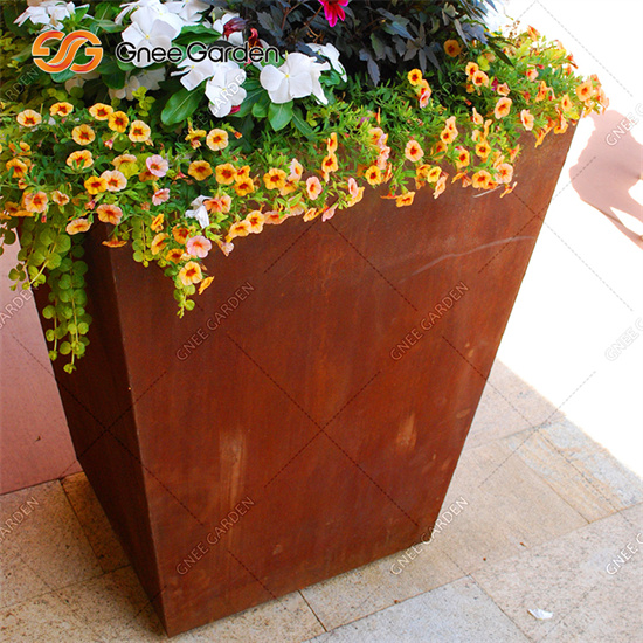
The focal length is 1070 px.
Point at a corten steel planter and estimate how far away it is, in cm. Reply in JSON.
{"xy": [295, 388], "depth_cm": 116.6}
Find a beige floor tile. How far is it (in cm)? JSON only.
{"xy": [379, 585], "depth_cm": 141.5}
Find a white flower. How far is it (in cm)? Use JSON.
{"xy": [294, 78], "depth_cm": 96.1}
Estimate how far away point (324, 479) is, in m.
1.28
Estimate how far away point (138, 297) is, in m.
1.00
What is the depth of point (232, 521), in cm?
123.4
